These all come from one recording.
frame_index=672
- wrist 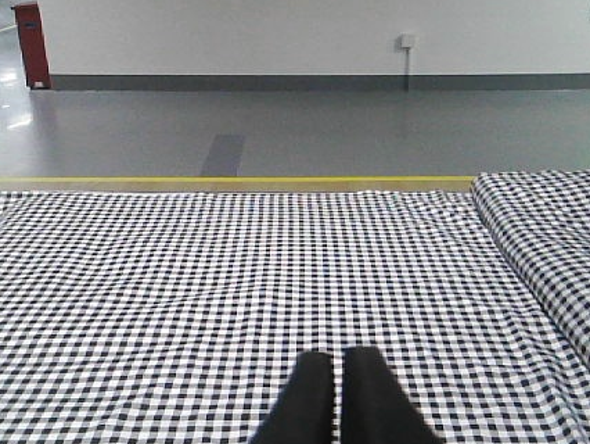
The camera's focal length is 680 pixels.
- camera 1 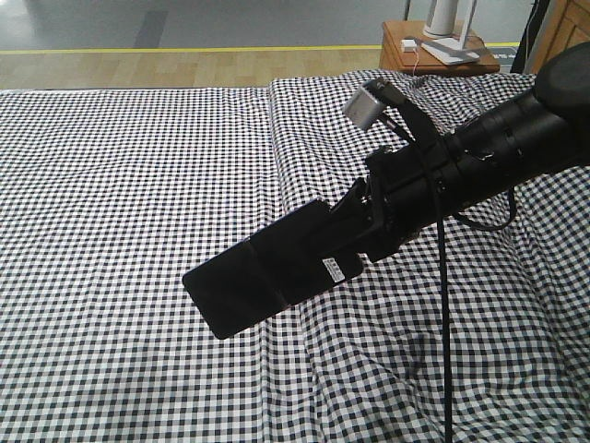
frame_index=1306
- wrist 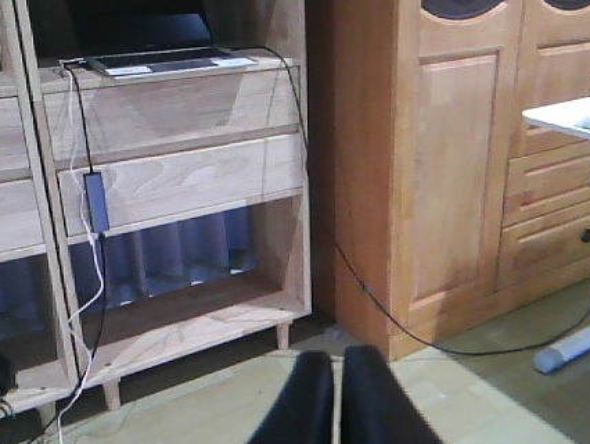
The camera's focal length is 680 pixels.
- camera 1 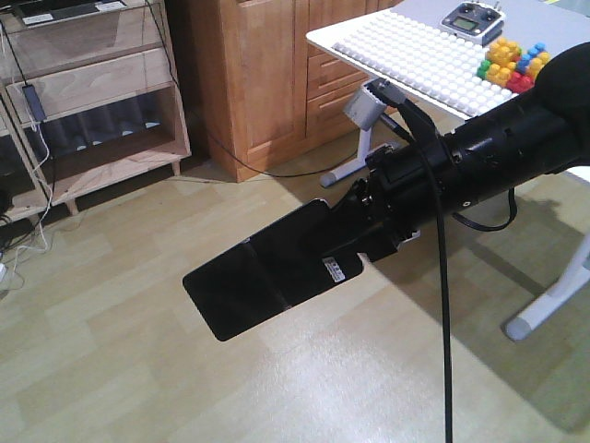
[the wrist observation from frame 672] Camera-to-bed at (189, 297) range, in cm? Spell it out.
one hundred ten centimetres
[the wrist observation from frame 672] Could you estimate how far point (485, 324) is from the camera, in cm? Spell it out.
one hundred centimetres
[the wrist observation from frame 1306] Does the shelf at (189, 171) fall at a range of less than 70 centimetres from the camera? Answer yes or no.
no
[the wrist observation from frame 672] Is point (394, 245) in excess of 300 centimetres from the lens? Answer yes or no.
no
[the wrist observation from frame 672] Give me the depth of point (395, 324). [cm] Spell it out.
one hundred one centimetres
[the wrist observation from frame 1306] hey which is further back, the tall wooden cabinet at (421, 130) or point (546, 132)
point (546, 132)
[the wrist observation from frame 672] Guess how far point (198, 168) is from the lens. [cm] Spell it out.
three hundred thirty-two centimetres
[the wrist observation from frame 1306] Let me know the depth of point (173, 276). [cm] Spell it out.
two hundred six centimetres
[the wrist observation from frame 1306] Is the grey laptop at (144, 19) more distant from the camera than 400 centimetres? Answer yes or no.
no
